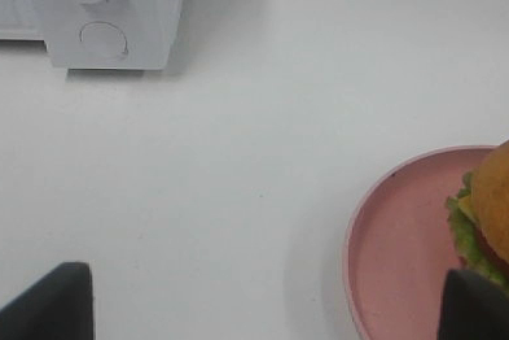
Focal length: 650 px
Side offset from my fingertips to the pink plate at column 389, row 271?

Right 75 mm

Would the hand remain short of the pink plate at column 389, row 271 following a 390 mm forward move along its axis? Answer yes or no.

No

